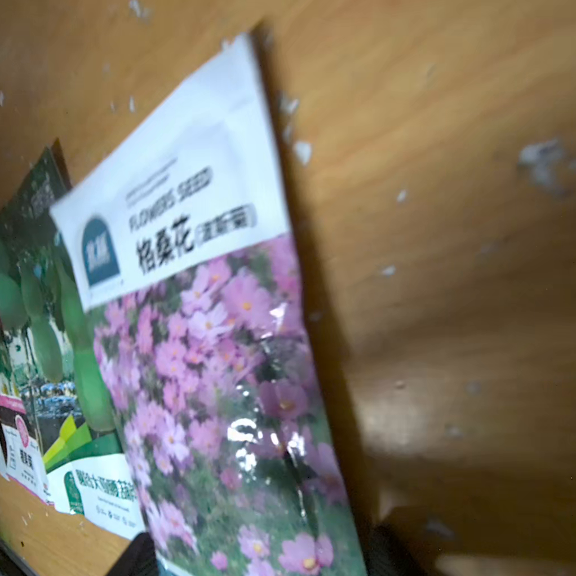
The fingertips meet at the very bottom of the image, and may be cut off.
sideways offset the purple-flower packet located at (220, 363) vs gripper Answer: 1.0 cm left
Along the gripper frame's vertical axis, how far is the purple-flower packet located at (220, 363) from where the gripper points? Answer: 3.4 cm up
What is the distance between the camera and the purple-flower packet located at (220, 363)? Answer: Approx. 10.7 cm
